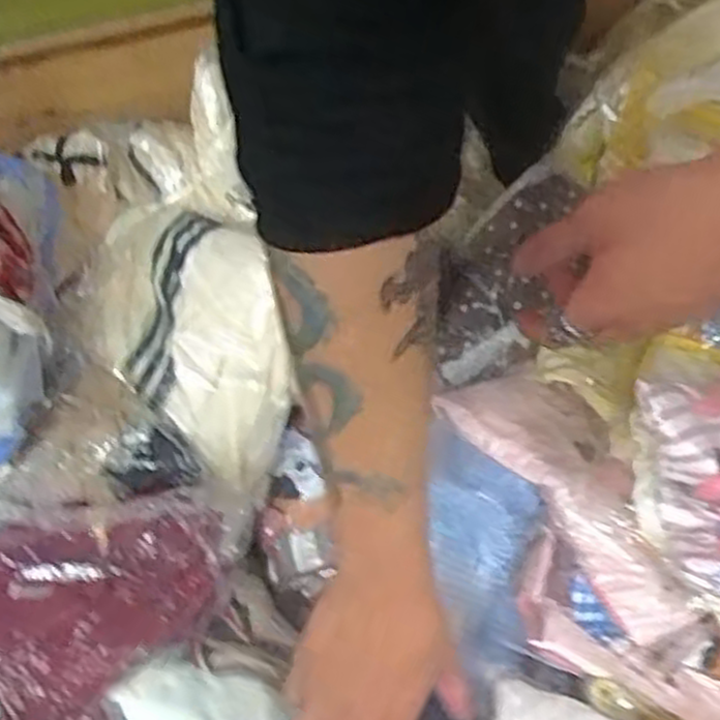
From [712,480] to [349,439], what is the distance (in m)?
0.264

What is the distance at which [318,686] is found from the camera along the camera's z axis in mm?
465

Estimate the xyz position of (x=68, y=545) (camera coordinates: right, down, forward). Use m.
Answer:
(-0.204, 0.130, 0.554)

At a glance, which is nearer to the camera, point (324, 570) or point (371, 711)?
point (371, 711)

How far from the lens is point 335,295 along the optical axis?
35.6 centimetres

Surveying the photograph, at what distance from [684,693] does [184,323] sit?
1.472 feet

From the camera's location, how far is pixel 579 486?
60.5 centimetres

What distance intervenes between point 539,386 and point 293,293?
41.2 centimetres

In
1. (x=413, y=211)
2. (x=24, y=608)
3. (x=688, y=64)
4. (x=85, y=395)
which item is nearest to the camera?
(x=413, y=211)

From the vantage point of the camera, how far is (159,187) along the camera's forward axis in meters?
0.712

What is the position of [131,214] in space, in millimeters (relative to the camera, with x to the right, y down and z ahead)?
(-206, -131, 727)

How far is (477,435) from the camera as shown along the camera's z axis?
0.647 m

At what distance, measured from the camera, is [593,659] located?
0.551 meters

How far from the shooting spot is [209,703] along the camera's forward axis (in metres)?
0.500

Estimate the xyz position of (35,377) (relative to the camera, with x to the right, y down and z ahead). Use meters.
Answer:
(-0.237, 0.012, 0.579)

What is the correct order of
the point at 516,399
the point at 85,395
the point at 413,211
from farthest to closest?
1. the point at 516,399
2. the point at 85,395
3. the point at 413,211

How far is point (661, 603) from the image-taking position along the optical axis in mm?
574

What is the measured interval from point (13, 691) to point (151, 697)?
3.32 inches

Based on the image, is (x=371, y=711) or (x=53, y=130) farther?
(x=53, y=130)

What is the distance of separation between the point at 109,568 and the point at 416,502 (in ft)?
0.792

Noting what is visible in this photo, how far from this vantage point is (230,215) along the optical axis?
2.275 ft

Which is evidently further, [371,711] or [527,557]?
[527,557]

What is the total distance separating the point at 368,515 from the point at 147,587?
201 millimetres
